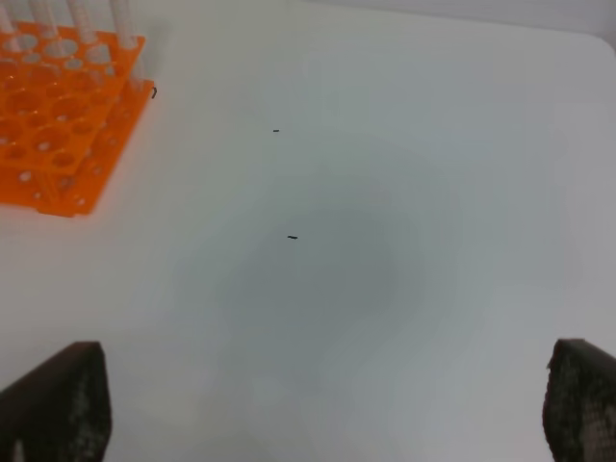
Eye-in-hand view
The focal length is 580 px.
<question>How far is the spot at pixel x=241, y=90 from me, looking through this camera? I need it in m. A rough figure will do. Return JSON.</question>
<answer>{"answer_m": 0.58}</answer>
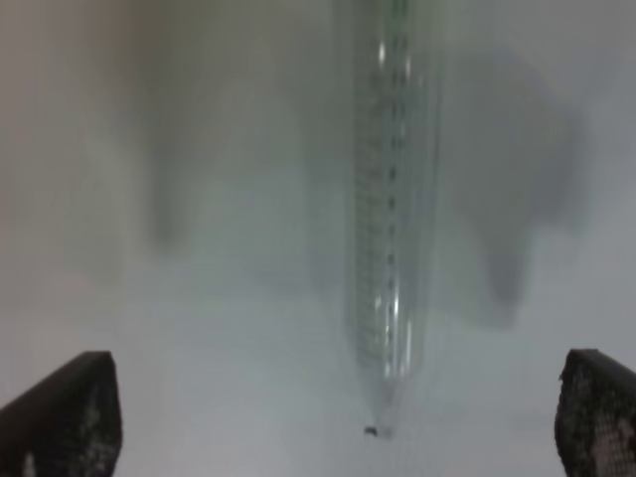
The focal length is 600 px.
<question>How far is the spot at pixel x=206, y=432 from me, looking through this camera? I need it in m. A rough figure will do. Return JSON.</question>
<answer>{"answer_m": 0.17}</answer>
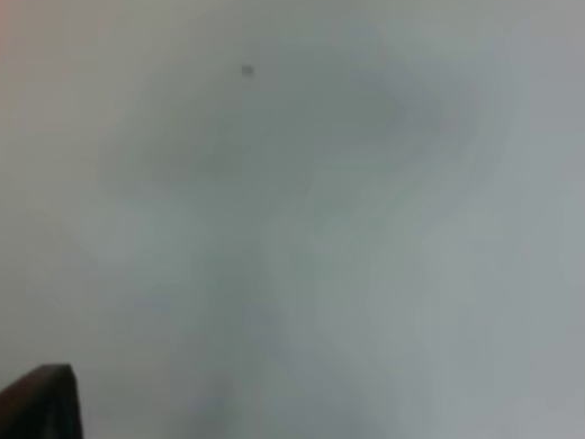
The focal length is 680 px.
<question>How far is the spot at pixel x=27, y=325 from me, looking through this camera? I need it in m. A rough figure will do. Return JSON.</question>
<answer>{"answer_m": 0.34}</answer>
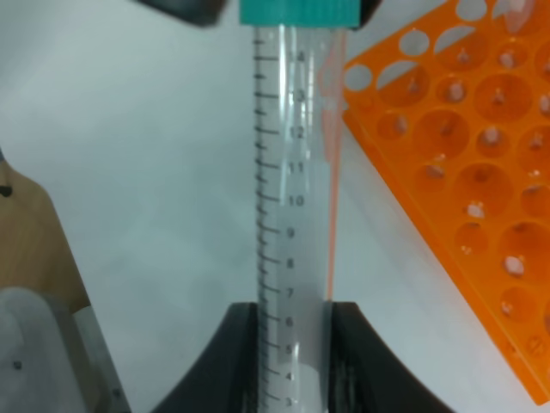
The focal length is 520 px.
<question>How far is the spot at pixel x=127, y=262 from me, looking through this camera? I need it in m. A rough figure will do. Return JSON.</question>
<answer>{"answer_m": 0.31}</answer>
